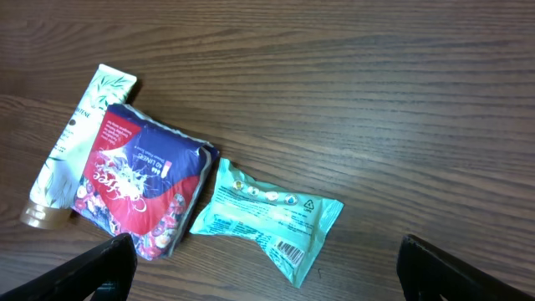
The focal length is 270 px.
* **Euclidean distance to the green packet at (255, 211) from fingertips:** 0.16 m
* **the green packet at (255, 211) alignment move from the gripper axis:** left by 0.01 m and down by 0.09 m
